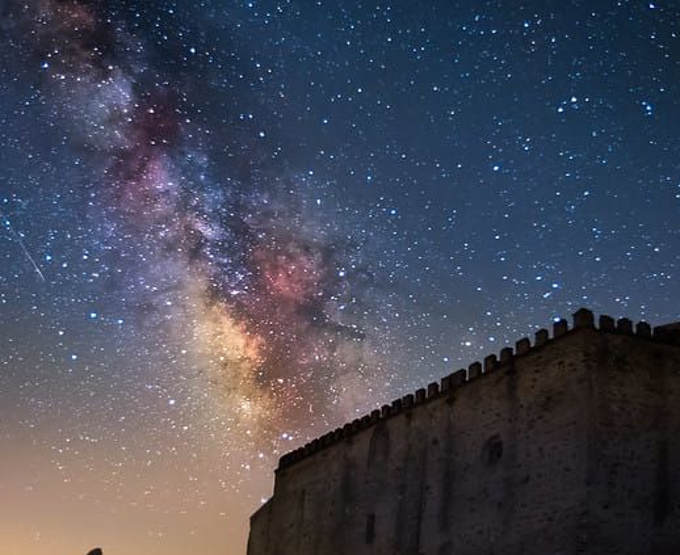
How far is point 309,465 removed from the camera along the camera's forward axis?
2913 cm

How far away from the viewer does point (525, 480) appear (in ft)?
54.2

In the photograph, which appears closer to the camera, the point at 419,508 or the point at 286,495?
the point at 419,508

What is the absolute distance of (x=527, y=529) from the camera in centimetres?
1591

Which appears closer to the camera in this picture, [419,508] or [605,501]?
[605,501]

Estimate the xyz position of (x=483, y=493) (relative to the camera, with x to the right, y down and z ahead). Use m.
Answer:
(3.67, 5.53, 17.89)

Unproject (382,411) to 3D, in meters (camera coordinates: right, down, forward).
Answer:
(1.48, 4.66, 24.28)

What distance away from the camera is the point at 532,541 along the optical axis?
51.2ft

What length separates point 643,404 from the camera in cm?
1589

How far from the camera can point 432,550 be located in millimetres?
19410

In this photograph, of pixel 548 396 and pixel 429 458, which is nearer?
pixel 548 396

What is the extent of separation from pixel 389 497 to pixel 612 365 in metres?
9.56

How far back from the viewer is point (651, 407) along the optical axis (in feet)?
52.3

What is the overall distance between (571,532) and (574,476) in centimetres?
114

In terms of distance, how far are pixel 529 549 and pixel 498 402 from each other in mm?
3893

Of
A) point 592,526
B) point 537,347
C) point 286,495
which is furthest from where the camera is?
point 286,495

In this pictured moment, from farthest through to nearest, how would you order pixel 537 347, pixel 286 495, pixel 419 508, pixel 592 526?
pixel 286 495 → pixel 419 508 → pixel 537 347 → pixel 592 526

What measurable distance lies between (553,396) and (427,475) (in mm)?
5855

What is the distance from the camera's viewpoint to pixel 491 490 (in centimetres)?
1764

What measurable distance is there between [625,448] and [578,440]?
3.34 ft

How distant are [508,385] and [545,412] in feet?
5.54

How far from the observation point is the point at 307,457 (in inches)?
1159

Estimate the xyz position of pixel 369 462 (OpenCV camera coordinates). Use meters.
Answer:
(1.03, 6.47, 24.43)
